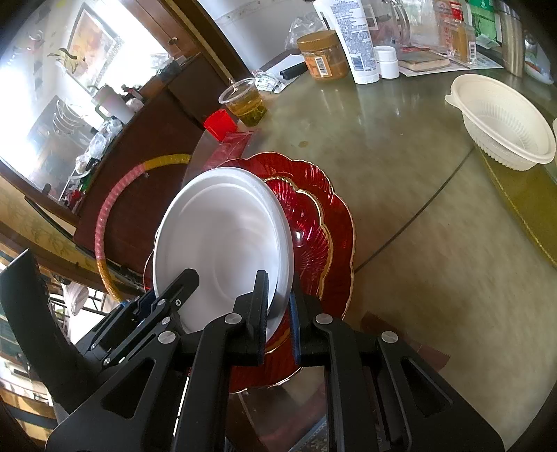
### distance from camera to pixel (230, 201)?
Roughly 16.6 cm

### nearer the camera? pixel (168, 124) or pixel (327, 342)
Pixel (327, 342)

### Tell me which of pixel (304, 50) and pixel (136, 131) sits nearer to the lens.
Pixel (304, 50)

### Say the depth of pixel (408, 185).
Roughly 19.2 cm

### Is distance camera to pixel (183, 265) smaller than 25 cm? Return a boolean.
True

### Estimate the true distance between pixel (183, 265) and pixel (230, 201).
Roughly 7.2 cm

